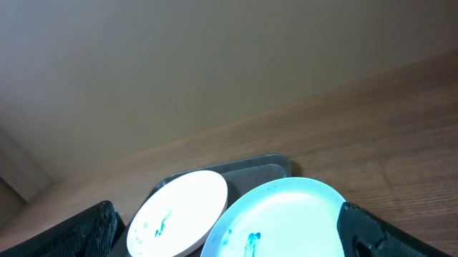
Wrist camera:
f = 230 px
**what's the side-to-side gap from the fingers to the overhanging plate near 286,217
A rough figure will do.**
74 millimeters right

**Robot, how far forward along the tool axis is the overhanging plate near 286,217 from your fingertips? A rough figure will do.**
147 millimeters

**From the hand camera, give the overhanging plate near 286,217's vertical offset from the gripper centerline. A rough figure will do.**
153 millimeters down

